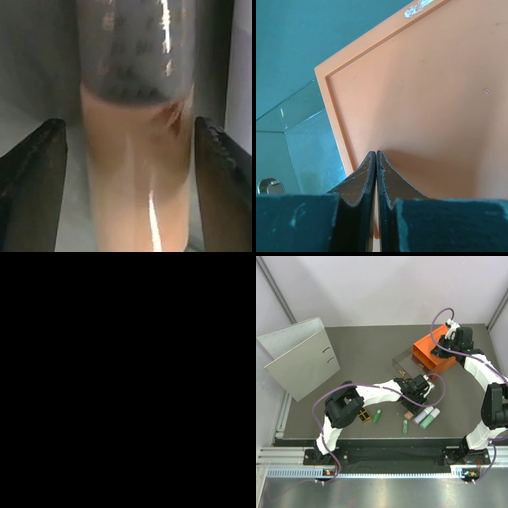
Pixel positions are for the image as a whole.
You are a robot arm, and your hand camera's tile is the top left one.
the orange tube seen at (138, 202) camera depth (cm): 14.0
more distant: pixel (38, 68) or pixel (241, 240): pixel (38, 68)
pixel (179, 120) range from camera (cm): 13.1
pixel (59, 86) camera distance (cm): 14.7
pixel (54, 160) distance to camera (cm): 13.1
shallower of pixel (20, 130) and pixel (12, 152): pixel (12, 152)
